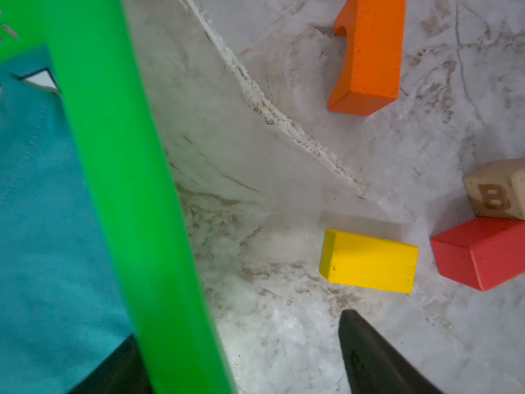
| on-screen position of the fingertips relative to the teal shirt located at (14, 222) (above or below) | below |
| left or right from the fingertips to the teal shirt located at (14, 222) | left |
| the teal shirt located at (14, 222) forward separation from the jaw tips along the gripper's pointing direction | 3 cm |
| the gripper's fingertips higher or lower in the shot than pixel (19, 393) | higher |
